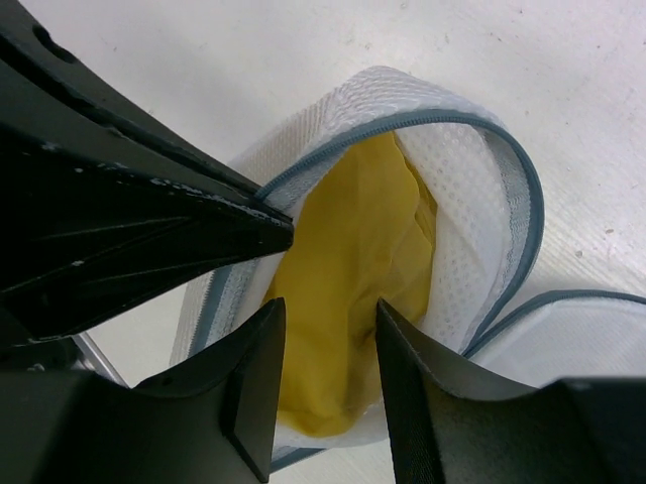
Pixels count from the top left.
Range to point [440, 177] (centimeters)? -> Approximately 14.4 centimeters.
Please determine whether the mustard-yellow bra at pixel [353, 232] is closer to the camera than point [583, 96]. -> Yes
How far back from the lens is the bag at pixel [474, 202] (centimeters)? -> Maybe 14.4 centimeters.
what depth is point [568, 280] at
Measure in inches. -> 8.4 inches.
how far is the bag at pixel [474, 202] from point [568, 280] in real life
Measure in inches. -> 4.3 inches or so.
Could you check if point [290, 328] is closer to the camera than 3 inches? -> No
